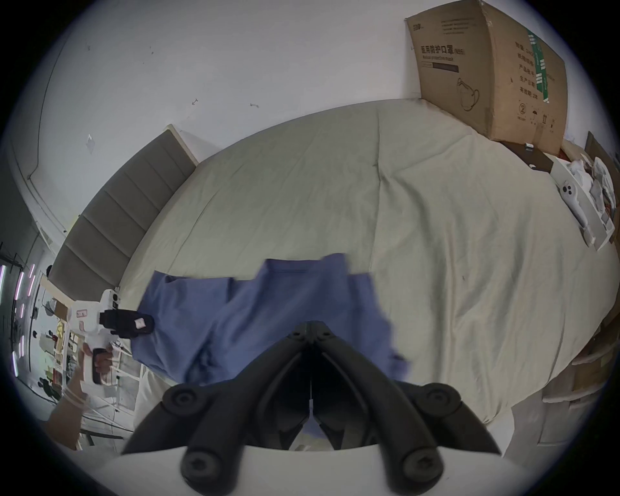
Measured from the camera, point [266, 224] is 34.7 centimeters away.
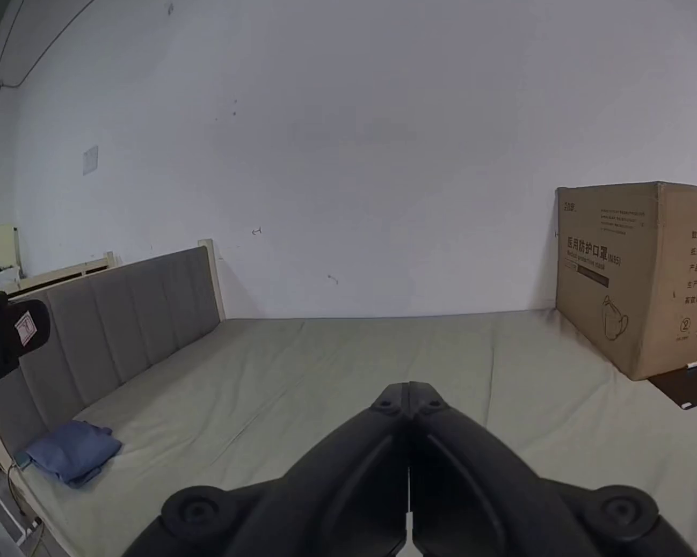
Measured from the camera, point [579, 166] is 89.3 centimeters away.
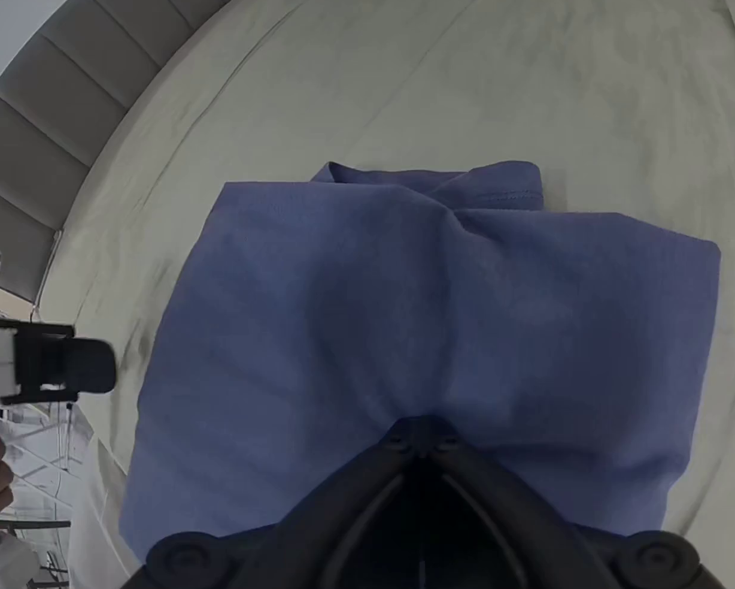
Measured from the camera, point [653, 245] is 8.2 centimeters away.
